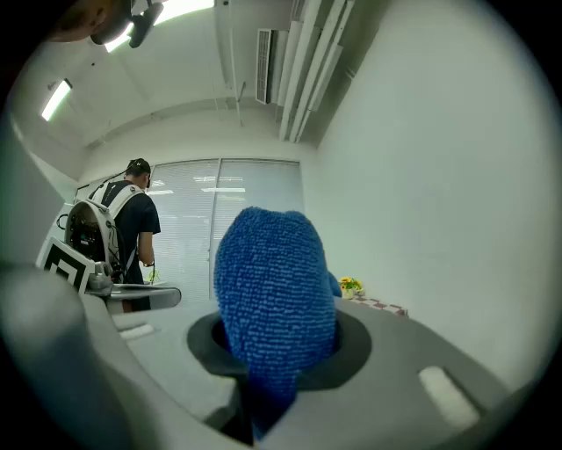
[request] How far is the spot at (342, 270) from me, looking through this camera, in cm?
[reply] 116.5 centimetres
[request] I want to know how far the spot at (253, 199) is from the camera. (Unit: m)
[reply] 1.495 metres
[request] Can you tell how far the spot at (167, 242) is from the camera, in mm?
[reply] 1222 millimetres
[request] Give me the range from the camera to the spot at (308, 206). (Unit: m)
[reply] 1.568 metres
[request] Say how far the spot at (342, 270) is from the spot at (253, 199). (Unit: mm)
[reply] 1210 millimetres
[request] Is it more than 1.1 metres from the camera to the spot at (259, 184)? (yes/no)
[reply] yes
